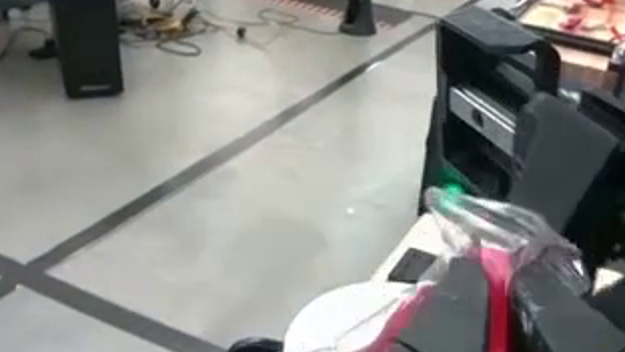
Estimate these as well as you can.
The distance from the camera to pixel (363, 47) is 4.13 m.
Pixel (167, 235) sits 2.28 m from the camera.
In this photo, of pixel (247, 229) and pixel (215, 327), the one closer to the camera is pixel (215, 327).
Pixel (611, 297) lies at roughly 0.11 m from the camera.
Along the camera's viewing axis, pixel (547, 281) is 0.09 m out.
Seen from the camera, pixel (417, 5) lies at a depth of 5.02 m.
